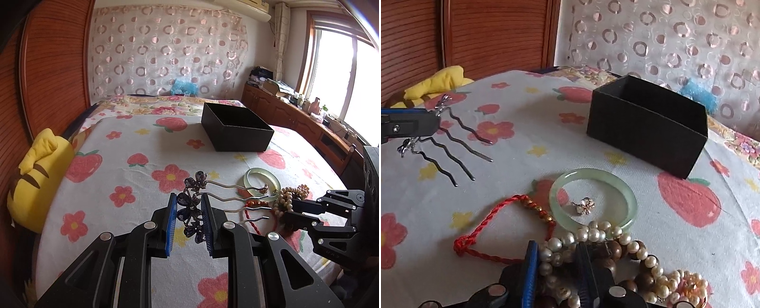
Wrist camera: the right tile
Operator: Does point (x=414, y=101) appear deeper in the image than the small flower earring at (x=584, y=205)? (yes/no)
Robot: Yes.
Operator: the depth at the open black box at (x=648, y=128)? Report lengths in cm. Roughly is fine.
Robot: 22 cm.
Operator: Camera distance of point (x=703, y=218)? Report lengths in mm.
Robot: 177 mm.
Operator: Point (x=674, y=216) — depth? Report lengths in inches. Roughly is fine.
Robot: 7 in.
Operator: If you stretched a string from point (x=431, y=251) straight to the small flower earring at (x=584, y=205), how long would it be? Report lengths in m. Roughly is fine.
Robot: 0.12 m.
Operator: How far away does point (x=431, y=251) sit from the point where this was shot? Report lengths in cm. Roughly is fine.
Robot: 12 cm.
